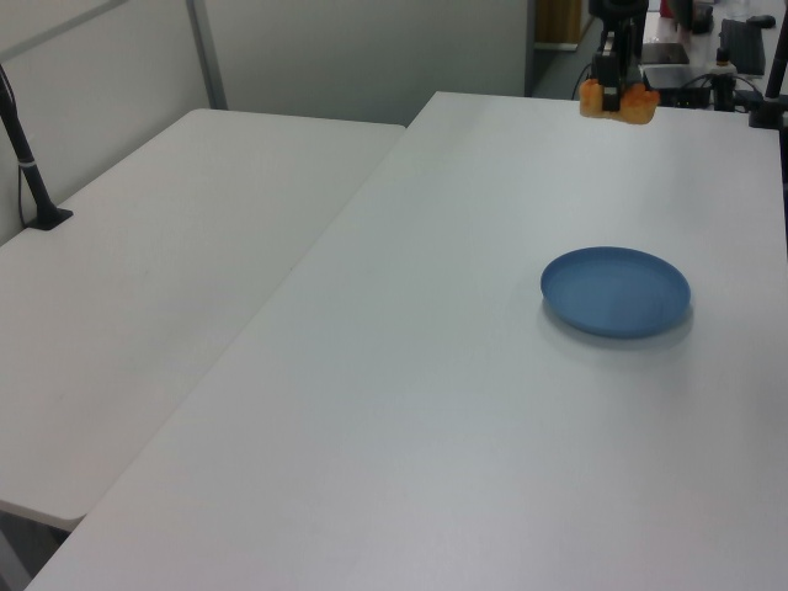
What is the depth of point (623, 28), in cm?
96.5
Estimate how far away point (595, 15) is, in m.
0.956
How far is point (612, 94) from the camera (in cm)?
101.2
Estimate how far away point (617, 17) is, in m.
0.940
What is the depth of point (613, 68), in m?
0.957
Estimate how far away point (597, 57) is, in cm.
95.3
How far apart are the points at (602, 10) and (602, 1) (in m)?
0.010
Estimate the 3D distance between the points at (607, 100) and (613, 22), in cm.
11.0
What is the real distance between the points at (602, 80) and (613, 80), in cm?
1.7
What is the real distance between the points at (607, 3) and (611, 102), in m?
0.136
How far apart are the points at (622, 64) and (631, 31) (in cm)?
4.5
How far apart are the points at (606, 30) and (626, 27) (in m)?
0.043
